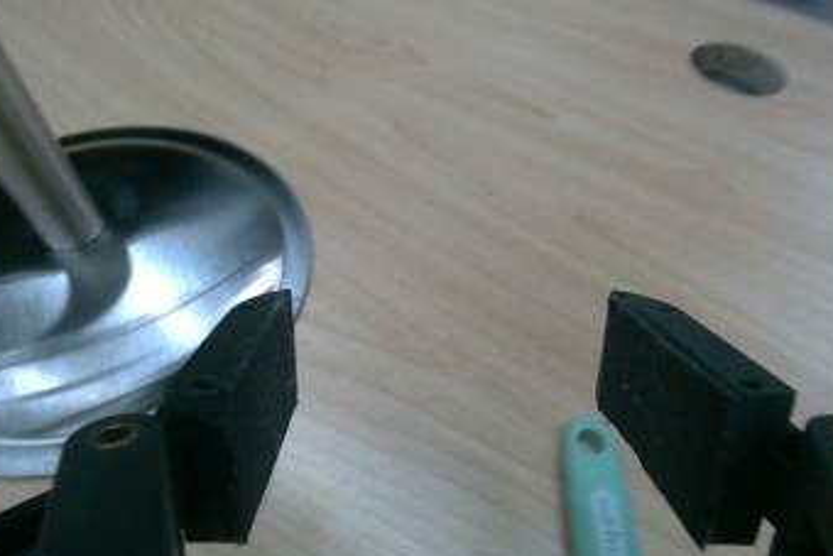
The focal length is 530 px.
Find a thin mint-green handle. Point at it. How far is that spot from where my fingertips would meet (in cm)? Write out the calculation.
Where the fingertips would meet: pixel (445, 324), depth ~ 11.2 cm
Thin mint-green handle: pixel (601, 503), depth ~ 14.1 cm
Forward = object depth - fingertip depth = 14.1 - 11.2 = 2.9 cm
Right of the fingertips ~ 4.4 cm
Down from the fingertips ~ 4.9 cm
Distance = sqrt(forward**2 + right**2 + down**2) = sqrt(2.9**2 + 4.4**2 + 4.9**2) = 7.2 cm
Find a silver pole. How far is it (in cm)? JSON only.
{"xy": [1, 121], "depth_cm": 13.1}
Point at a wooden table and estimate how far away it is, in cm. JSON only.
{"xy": [523, 194], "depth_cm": 22.0}
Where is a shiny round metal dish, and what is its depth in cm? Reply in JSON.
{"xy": [33, 356], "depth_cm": 16.2}
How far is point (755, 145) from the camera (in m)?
0.25
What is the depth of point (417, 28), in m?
0.29
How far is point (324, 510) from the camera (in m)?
0.14
